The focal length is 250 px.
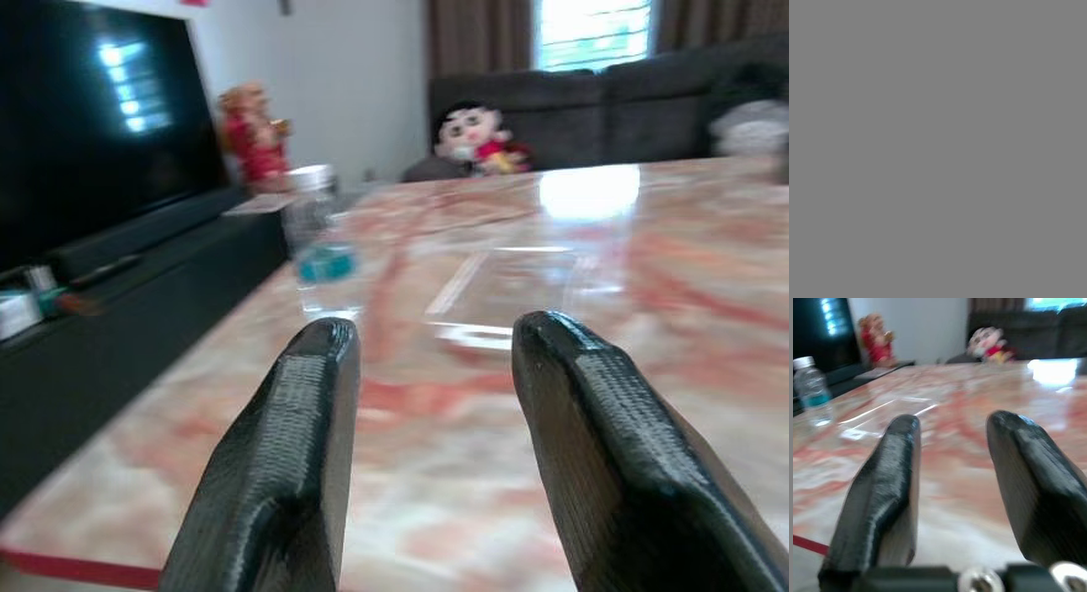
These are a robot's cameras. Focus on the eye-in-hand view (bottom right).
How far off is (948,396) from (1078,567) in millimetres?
622

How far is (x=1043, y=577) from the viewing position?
0.057 m

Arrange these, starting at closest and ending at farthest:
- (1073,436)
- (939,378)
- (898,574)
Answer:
(898,574), (1073,436), (939,378)

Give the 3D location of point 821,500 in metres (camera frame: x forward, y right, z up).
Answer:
(0.311, -0.151, -0.071)

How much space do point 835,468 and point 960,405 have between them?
0.301 meters

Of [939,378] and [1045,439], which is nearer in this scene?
[1045,439]

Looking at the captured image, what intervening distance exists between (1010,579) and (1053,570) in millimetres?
15

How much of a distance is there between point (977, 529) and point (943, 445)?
7.22 inches

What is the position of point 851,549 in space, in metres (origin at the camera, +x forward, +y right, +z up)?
(0.063, -0.023, -0.027)

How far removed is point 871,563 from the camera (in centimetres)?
6.2

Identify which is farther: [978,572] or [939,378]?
[939,378]

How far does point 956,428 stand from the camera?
447 mm

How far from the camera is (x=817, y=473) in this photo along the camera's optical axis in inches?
14.81

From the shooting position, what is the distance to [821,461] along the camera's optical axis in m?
0.414

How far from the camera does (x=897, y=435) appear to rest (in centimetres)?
7.4

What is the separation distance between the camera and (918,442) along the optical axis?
0.266ft

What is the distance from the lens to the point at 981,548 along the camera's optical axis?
0.211 m

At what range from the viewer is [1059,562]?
75mm

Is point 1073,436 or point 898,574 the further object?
point 1073,436

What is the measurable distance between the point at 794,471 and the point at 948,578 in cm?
41.7

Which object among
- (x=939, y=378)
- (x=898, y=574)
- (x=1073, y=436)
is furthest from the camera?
(x=939, y=378)

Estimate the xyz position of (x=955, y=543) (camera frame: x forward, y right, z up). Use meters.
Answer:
(0.220, 0.014, -0.087)

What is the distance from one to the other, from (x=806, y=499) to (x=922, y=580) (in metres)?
0.317
